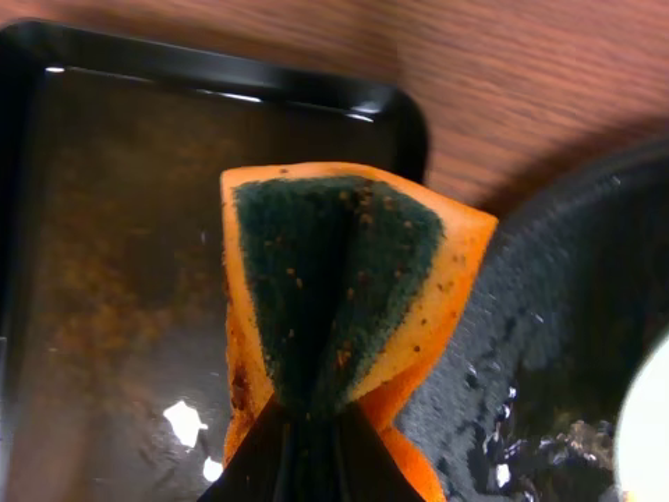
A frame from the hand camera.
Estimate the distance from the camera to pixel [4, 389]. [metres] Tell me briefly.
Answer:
The camera's distance to pixel [4, 389] comes out to 0.206 metres.
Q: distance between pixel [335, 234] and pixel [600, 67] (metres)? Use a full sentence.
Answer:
The actual distance between pixel [335, 234] and pixel [600, 67] is close to 0.222 metres.
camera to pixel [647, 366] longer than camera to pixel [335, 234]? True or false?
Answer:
true
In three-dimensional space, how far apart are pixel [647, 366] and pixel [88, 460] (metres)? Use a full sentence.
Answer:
Measured in 3D, the distance from pixel [647, 366] to pixel [88, 460] is 0.292 metres.
